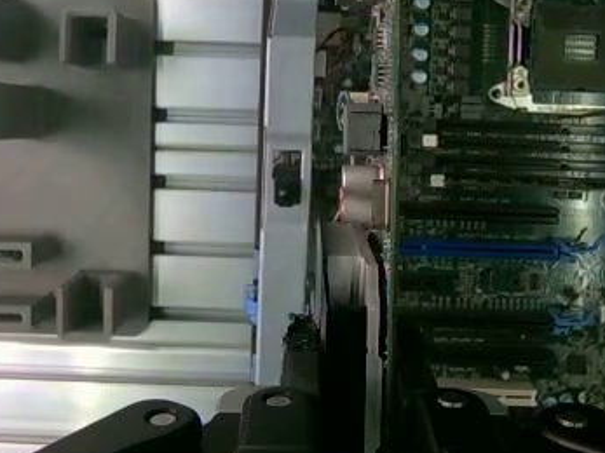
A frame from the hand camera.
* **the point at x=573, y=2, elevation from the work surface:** 1.7 cm
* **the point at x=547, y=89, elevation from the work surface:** 1.7 cm
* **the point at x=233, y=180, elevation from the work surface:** 0.0 cm
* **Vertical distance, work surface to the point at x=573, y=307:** 1.6 cm
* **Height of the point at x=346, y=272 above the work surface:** 26.4 cm
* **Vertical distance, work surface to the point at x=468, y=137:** 1.7 cm
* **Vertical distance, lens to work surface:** 40.7 cm
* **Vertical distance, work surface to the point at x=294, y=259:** 16.7 cm
